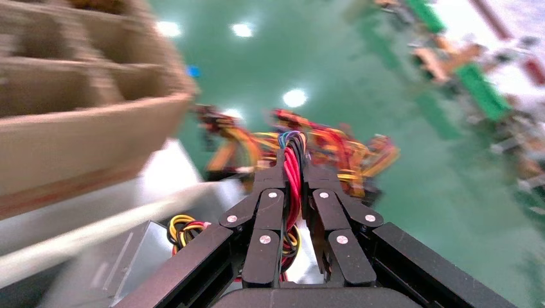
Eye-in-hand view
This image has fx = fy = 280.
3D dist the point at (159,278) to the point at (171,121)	373 millimetres
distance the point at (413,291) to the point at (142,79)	433 millimetres
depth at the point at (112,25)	405 millimetres
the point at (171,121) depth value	417 millimetres
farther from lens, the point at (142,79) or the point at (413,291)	the point at (142,79)
